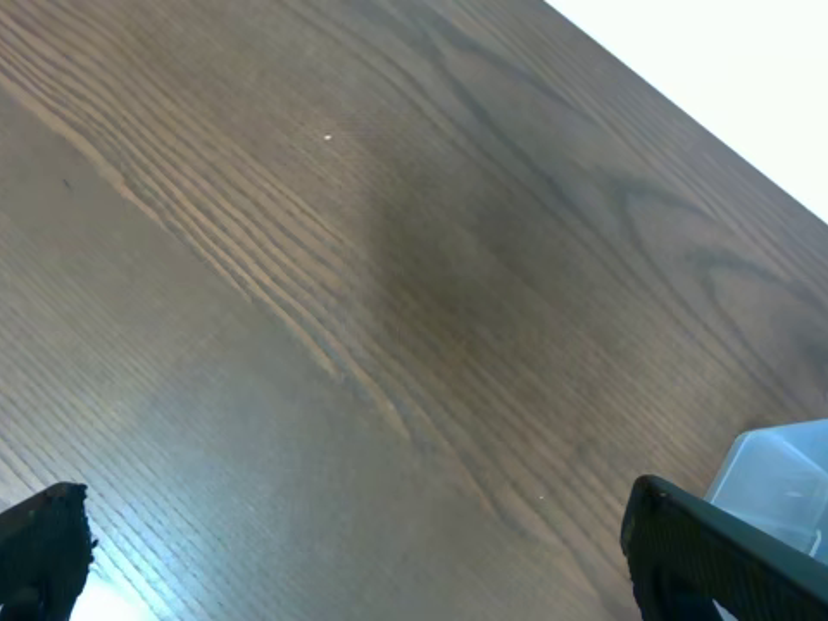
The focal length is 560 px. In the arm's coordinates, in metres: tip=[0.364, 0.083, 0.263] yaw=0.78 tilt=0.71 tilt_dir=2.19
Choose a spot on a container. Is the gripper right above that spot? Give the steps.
Container: pixel (802, 483)
Spot straight below the gripper: (283, 465)
Gap right in the image ~ 0.366 m
Gap up in the image ~ -0.013 m
Image right, in the arm's axes = (cos(yaw), sin(yaw)) = (cos(0.78), sin(0.78)) = (0.711, 0.703)
Image up, in the arm's axes = (-sin(yaw), cos(yaw)) = (-0.703, 0.711)
Move = gap right * image right + gap up * image up = 0.366 * (0.711, 0.703) + (-0.013) * (-0.703, 0.711) = (0.269, 0.248) m
Goal = tip + move = (0.364, 0.083) + (0.269, 0.248) = (0.633, 0.331) m
Distance to move = sqrt(0.269**2 + 0.248**2) = 0.366 m
Lined up (within 0.02 m)? 0.366 >= 0.02, so no
